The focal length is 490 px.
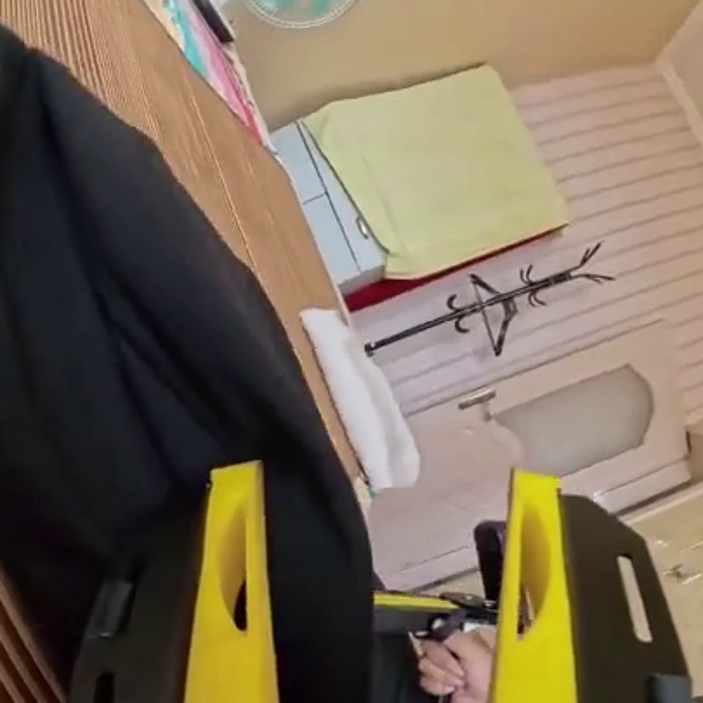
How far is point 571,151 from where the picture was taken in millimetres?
3005

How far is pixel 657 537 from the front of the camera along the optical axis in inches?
65.72

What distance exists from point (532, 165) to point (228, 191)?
237.8 centimetres

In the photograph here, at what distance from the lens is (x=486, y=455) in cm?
285.0

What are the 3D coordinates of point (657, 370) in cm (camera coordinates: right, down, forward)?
(196.5, 3.6, 280.8)

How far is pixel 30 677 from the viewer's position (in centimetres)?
12.7

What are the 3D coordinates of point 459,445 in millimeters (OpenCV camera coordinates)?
(650, 552, 2866)

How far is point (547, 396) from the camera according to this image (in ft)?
9.39

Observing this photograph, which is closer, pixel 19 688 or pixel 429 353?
pixel 19 688

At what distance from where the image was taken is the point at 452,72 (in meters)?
2.75

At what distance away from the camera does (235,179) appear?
913 millimetres

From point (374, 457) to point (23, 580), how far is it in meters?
0.79

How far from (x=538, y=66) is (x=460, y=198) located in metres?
1.23

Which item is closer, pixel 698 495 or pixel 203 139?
pixel 203 139

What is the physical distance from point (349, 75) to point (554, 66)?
1438 millimetres

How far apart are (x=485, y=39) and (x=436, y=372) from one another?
200.6 centimetres

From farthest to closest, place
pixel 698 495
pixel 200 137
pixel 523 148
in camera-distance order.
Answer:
pixel 523 148
pixel 698 495
pixel 200 137

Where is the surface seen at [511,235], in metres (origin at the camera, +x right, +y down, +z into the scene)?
(0.881, -0.684, 2.687)

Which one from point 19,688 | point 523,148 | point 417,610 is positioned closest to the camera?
point 19,688

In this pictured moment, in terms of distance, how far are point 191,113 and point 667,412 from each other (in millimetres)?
3168

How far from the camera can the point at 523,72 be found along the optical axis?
114.35 inches

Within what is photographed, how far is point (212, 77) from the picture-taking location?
44.23 inches

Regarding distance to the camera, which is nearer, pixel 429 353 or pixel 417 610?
pixel 417 610
